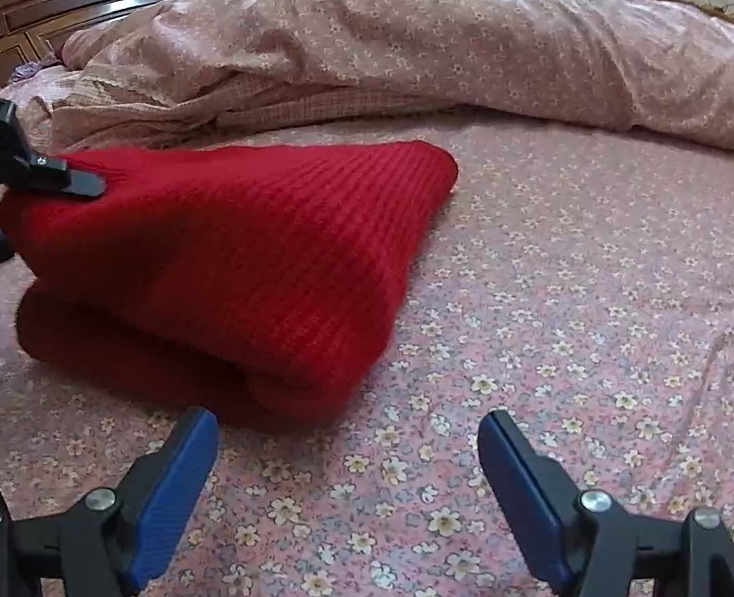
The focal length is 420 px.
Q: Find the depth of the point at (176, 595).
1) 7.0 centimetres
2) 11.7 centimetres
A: 2
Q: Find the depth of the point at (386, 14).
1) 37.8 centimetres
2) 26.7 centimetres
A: 1
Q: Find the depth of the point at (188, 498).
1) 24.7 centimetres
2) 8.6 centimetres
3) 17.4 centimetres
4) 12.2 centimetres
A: 2
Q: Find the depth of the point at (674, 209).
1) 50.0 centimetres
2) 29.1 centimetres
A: 2
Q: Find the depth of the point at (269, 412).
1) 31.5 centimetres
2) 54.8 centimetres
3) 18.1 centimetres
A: 3
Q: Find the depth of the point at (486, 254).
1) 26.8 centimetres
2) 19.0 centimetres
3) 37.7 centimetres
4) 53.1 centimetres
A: 1
